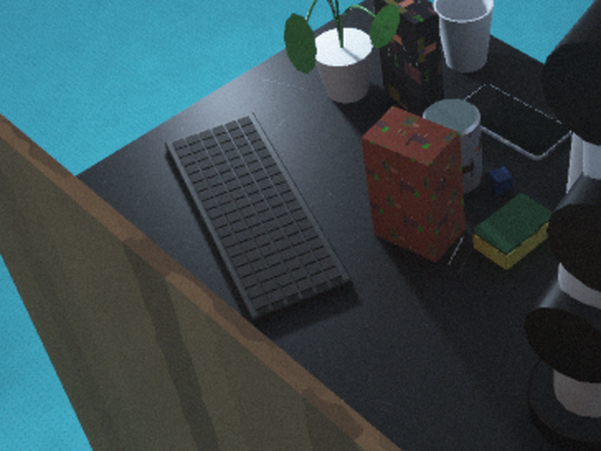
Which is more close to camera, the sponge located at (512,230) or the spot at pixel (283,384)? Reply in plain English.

Out of the sponge located at (512,230) and the spot at pixel (283,384), closest to the camera is the spot at pixel (283,384).

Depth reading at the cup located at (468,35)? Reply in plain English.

The range from the camera to the cup located at (468,35) is 1.66 m.

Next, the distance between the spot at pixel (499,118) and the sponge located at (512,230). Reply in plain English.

Going straight from the spot at pixel (499,118) to the sponge located at (512,230) covers 0.24 m.

